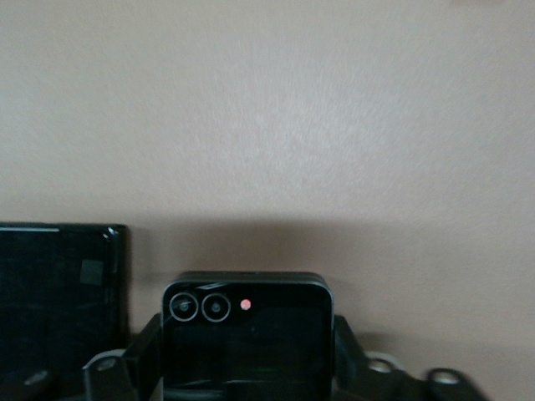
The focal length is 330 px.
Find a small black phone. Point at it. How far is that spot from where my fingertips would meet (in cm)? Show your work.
Where the fingertips would meet: at (249, 326), depth: about 16.4 cm
Small black phone: at (247, 336), depth: about 13.0 cm
Forward = object depth - fingertip depth = 13.0 - 16.4 = -3.4 cm
Right of the fingertips: about 0.1 cm
Down from the fingertips: about -0.9 cm
Straight-line distance = sqrt(forward^2 + right^2 + down^2) = sqrt((-3.4)^2 + 0.1^2 + (-0.9)^2) = 3.5 cm
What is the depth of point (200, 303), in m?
0.130
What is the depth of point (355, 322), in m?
0.144
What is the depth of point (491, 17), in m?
0.135
